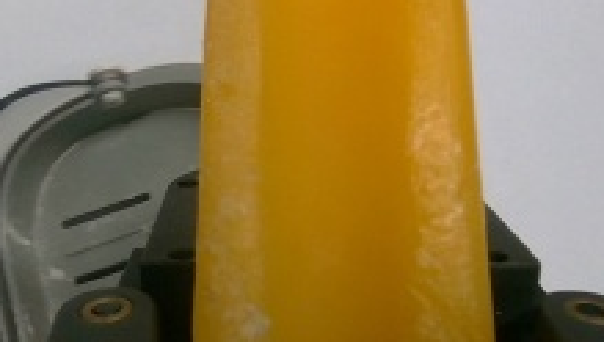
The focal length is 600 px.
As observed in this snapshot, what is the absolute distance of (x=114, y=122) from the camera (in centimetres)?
16.7

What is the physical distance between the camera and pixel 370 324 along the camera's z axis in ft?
0.228

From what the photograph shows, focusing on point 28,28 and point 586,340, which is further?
point 28,28

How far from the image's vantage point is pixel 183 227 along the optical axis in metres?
0.095

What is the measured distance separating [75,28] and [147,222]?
9.1 cm

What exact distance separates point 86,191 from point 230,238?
104 mm

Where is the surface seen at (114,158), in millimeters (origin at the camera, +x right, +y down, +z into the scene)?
(-52, -3, 166)

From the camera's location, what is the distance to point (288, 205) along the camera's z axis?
0.073 m

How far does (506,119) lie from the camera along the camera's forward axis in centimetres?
23.8

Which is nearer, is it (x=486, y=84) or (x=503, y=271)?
(x=503, y=271)

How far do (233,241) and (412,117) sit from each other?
0.090ft

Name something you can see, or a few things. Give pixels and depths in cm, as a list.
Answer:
- grey dish (64, 202): 16.3 cm
- yellow-orange block (335, 244): 7.2 cm

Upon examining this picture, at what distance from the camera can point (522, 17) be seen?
10.18 inches

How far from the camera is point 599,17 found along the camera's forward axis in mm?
268

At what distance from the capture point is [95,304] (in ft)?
0.252

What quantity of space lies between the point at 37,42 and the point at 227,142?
0.160 meters

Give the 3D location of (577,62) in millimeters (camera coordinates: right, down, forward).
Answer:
(113, -44, 256)
